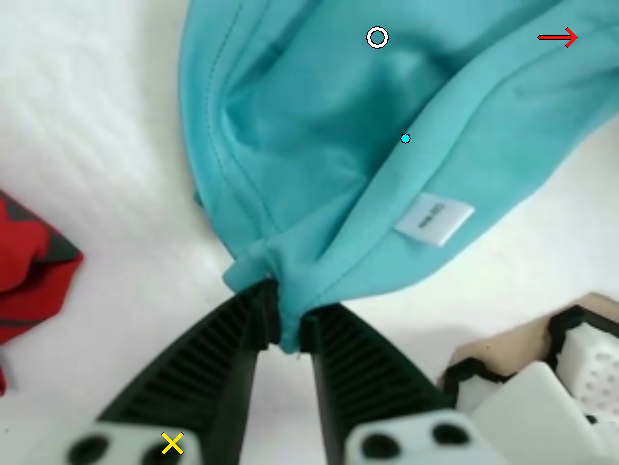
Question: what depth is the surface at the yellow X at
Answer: Roughly 7.2 centimetres.

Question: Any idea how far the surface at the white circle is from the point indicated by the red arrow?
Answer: 6.1 centimetres or so.

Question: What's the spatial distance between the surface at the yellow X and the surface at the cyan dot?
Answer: Just about 10.9 centimetres.

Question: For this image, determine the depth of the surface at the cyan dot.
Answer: That's 14.2 centimetres.

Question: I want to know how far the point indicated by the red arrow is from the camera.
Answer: It's 13.4 centimetres away.

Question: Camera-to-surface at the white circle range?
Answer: Roughly 13.1 centimetres.

